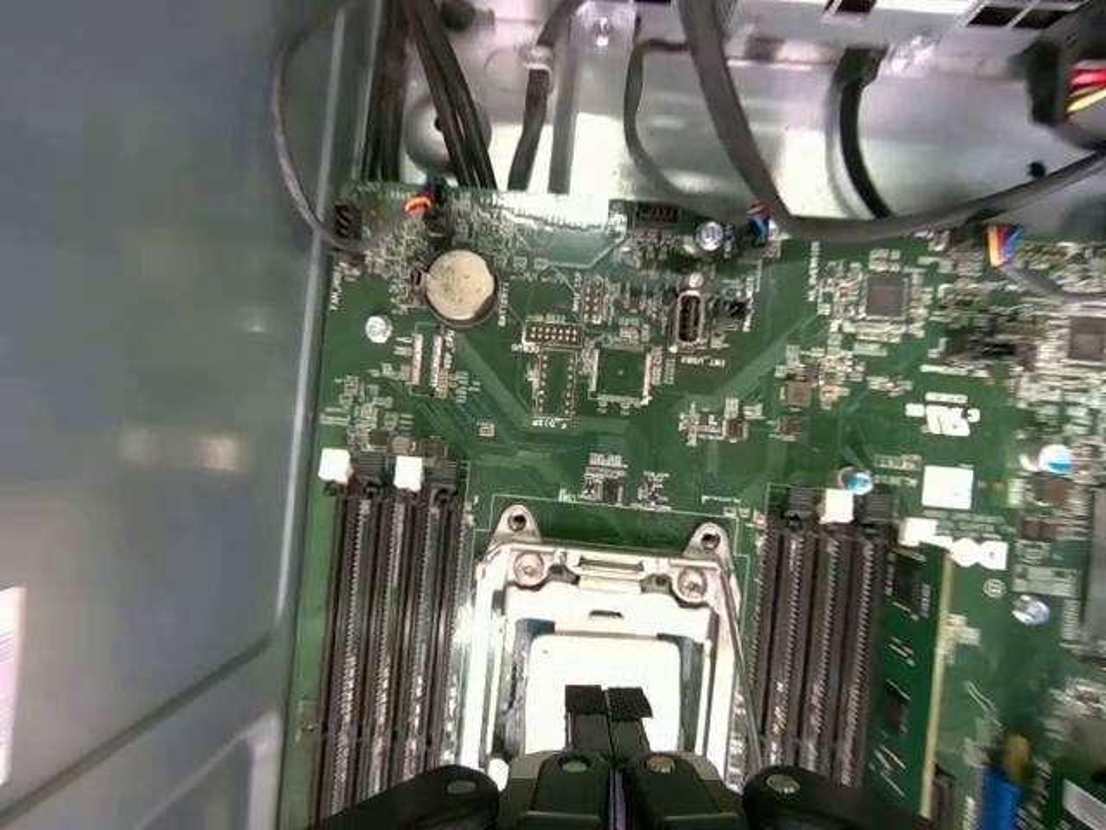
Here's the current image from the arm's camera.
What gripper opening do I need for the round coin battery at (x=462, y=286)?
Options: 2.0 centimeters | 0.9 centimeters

2.0 centimeters

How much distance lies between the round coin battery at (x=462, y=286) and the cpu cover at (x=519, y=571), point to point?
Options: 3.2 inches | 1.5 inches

3.2 inches

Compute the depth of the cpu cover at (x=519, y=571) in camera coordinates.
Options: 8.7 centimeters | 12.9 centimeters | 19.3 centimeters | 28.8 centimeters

19.3 centimeters

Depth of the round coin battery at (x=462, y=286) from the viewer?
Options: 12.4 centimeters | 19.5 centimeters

19.5 centimeters

